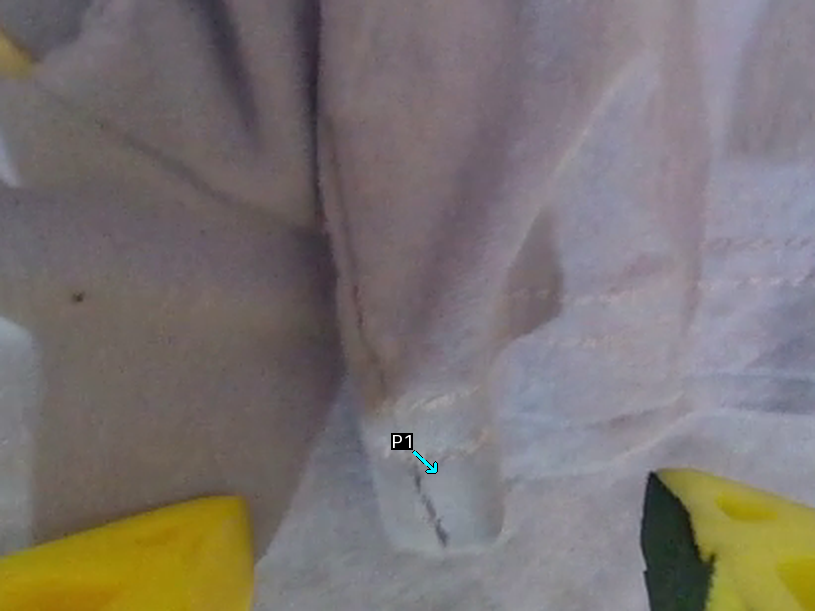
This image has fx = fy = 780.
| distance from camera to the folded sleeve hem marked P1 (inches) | 3.6 |
